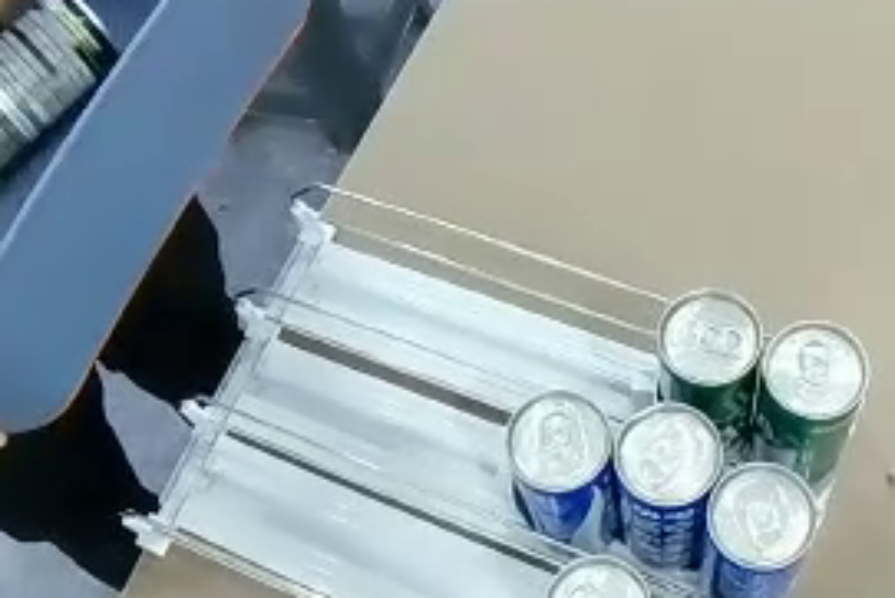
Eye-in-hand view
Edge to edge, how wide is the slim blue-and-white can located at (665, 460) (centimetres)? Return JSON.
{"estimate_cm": 4.3}
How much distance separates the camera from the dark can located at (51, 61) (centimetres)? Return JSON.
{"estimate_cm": 48.3}
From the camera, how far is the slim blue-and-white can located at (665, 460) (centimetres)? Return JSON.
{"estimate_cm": 55.4}
